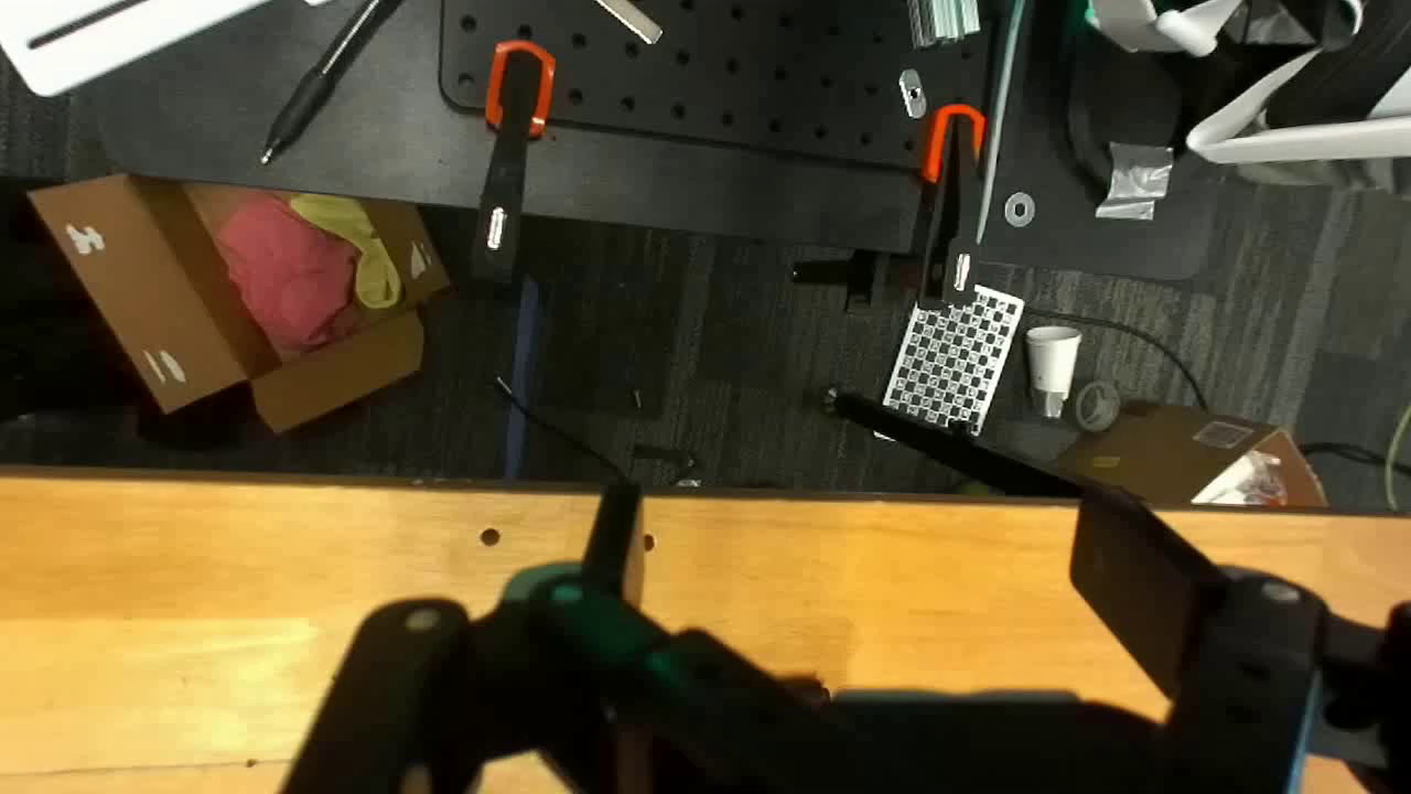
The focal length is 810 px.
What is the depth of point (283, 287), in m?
1.164
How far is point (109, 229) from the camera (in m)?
0.955
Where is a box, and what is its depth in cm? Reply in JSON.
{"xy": [135, 224], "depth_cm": 97.4}
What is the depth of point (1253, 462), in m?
1.356
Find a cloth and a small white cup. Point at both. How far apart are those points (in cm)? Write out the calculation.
Cloth: pixel (291, 263), depth ~ 116.3 cm
Small white cup: pixel (1055, 340), depth ~ 151.4 cm
Gap across the image ~ 125.1 cm
Depth gap = 151.4 - 116.3 = 35.1 cm
Straight-line distance = sqrt(gap across the image**2 + depth gap**2) = sqrt(125.1**2 + 35.1**2) = 129.9 cm
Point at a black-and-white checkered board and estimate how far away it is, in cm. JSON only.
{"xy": [952, 354], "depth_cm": 150.9}
